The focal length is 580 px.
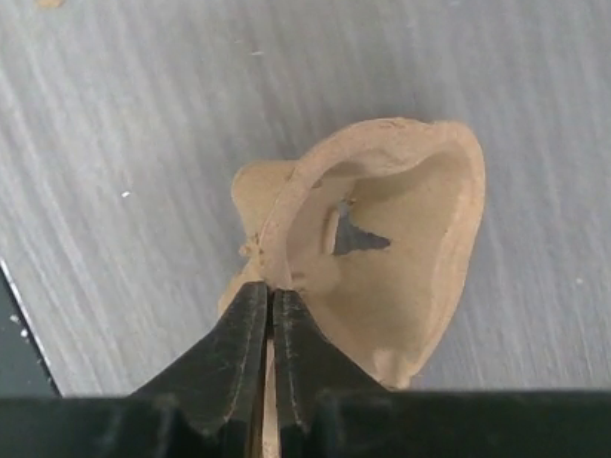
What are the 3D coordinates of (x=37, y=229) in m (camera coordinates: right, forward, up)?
(-0.108, 0.228, 0.000)

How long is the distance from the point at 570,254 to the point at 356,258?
0.111 m

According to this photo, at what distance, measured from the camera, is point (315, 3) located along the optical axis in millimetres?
222

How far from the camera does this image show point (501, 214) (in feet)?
0.825

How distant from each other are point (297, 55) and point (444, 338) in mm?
138

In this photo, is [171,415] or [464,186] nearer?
[171,415]

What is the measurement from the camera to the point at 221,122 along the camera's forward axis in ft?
0.747

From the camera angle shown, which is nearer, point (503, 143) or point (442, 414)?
point (442, 414)

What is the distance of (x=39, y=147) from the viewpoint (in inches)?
8.71

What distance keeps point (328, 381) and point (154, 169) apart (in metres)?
0.164

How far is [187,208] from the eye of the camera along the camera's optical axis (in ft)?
0.768

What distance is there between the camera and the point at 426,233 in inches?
7.84

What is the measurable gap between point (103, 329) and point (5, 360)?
0.044 meters

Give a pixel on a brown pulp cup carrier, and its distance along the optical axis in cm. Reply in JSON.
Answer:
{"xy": [395, 226], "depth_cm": 20.7}

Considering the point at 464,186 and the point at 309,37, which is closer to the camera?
the point at 464,186

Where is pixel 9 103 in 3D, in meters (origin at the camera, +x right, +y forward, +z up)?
(-0.113, 0.216, 0.048)

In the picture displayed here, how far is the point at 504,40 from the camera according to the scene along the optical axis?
0.768 feet

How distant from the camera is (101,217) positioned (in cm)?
23.1
